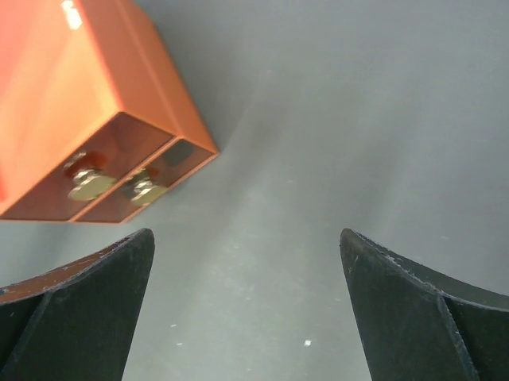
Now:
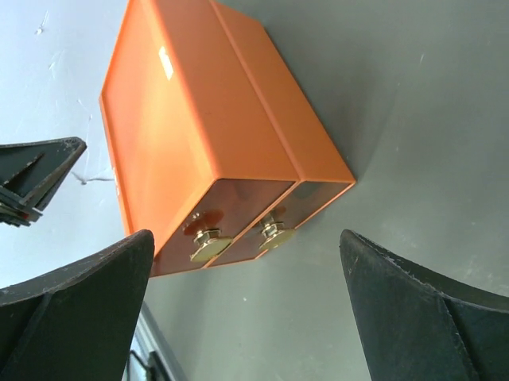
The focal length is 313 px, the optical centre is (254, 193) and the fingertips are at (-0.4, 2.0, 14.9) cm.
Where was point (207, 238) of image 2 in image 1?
[93, 175]
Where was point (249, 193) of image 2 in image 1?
[130, 147]
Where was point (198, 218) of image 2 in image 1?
[84, 157]
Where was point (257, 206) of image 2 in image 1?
[139, 155]
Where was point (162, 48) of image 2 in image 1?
[68, 1]
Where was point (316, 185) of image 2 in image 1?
[188, 149]
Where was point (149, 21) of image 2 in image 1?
out of view
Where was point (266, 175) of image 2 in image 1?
[155, 122]
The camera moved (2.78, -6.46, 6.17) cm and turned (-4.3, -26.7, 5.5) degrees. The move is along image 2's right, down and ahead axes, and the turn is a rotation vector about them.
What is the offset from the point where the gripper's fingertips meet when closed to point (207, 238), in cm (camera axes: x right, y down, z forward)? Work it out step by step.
In image 1: (93, 175)
Lens distortion: small
With the camera's turn undone = (93, 175) rotated by (4.3, 26.7, -5.5) degrees = (249, 162)
Parallax in y = 162 − 238 = -76 px
Pixels from centre = 162 − 193 = -31 px
Depth = (focal length × move down − pixels from centre × move ahead) ÷ parallax = (313 × (-6.46) − (-31) × 6.17) ÷ (-76) = (-2021.98 − (-191.27)) ÷ (-76) = -1830.71 ÷ (-76) = 24.1 cm
Right of the camera = (x − centre x) × depth ÷ focal length = (207 − 254) × 24.1 ÷ 313 = -3.6 cm
Down from the camera = (y − centre y) × depth ÷ focal length = (238 − 193) × 24.1 ÷ 313 = 3.5 cm
From the fingertips = (right, down, depth) − fingertips = (-3.6, 3.5, 24.1) − (-0.4, 2.0, 14.9) = (-3.2, 1.5, 9.2) cm
Between the fingers? no
